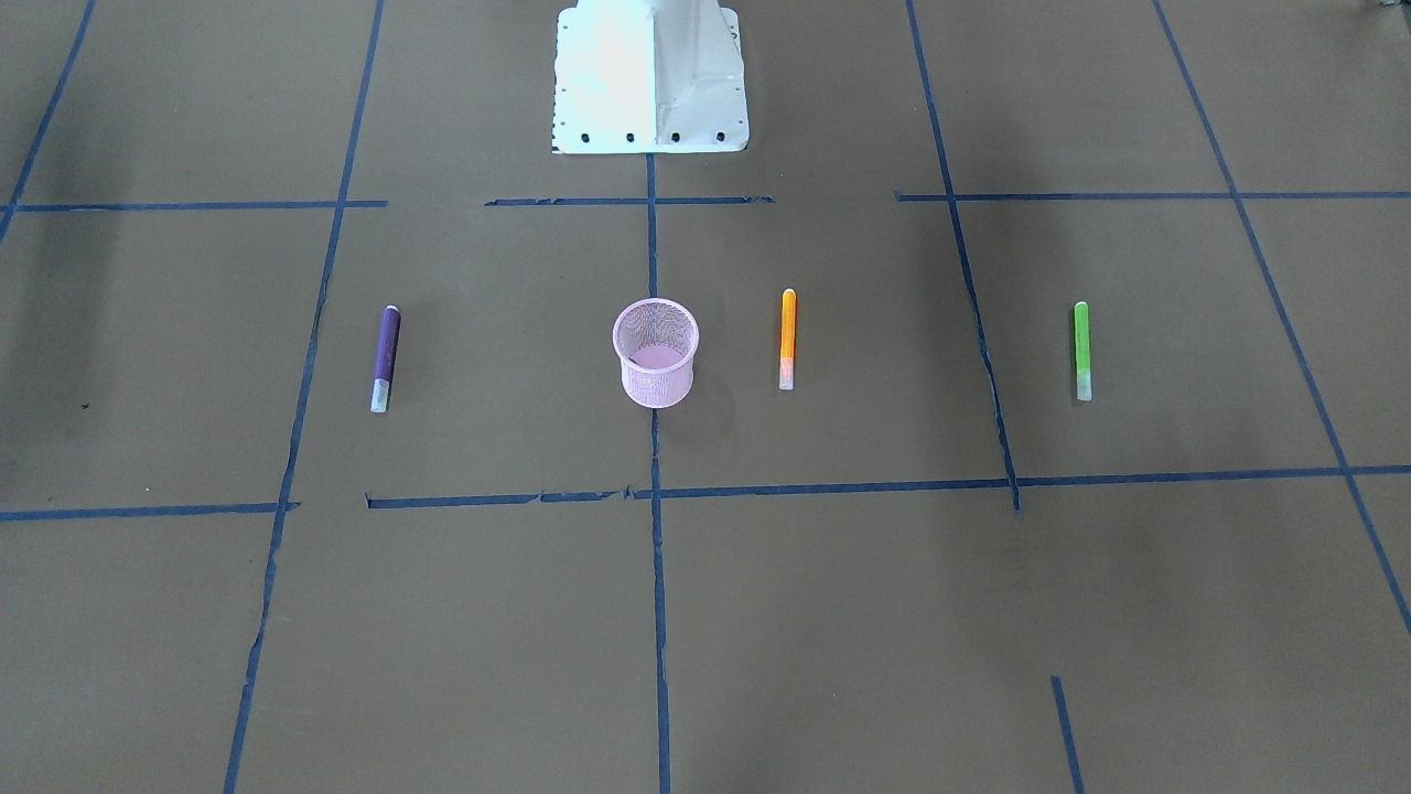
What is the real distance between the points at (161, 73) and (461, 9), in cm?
41.7
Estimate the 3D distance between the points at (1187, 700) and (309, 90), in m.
1.297
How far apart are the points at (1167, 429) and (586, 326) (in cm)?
69.4
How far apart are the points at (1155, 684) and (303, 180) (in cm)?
115.3
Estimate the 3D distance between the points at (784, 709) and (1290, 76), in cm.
119.1
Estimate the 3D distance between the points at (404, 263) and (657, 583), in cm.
50.5
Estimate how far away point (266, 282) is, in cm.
92.2
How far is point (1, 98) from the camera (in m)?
1.012
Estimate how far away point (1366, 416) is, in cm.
91.7
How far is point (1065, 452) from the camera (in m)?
0.877
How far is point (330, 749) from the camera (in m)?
0.720
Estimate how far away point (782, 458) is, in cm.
85.4
